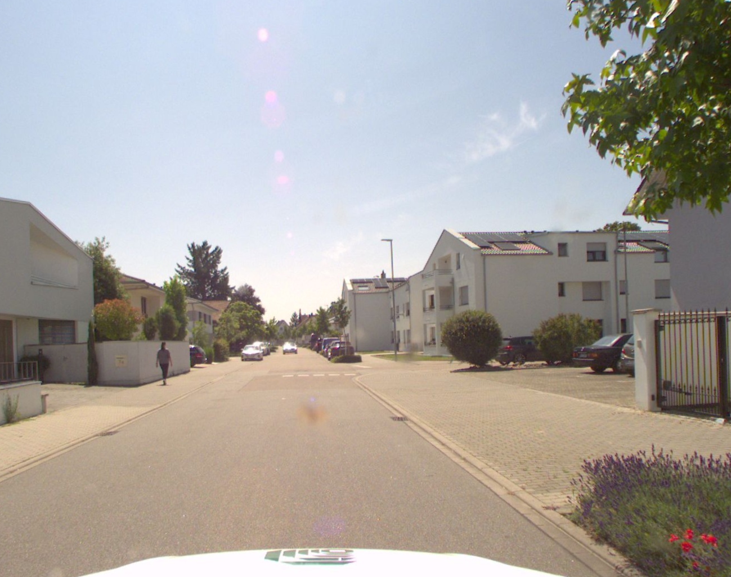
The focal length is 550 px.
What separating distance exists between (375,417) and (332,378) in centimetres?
1099

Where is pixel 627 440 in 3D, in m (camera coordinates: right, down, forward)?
(3.56, 2.10, 7.86)

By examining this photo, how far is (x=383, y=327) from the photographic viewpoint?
227 feet

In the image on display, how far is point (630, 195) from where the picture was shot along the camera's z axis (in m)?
4.56

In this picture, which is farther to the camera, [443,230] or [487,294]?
[443,230]

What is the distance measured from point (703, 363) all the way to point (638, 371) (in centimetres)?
119

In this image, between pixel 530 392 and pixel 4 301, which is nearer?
pixel 530 392

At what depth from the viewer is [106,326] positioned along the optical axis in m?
23.3

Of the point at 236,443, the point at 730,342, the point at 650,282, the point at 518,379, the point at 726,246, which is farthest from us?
the point at 650,282

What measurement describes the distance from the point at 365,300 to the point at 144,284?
35927 millimetres

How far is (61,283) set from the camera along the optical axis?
2403cm

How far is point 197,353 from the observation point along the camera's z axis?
35.4m

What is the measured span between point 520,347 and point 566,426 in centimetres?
1935

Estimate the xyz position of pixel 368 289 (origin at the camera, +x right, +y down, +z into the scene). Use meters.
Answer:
(0.05, 0.36, 69.76)

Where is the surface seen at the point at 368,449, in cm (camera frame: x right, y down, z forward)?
(2, 227, 763)

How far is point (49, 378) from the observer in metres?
20.6

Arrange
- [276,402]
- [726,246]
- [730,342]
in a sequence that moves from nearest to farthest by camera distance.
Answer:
[730,342] → [276,402] → [726,246]

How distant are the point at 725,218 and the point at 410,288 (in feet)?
120

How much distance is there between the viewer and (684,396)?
35.4 feet

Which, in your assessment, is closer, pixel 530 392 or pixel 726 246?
pixel 530 392

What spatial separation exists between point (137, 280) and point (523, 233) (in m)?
30.8

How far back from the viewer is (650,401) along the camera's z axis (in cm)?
1055

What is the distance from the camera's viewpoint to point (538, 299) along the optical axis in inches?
1648
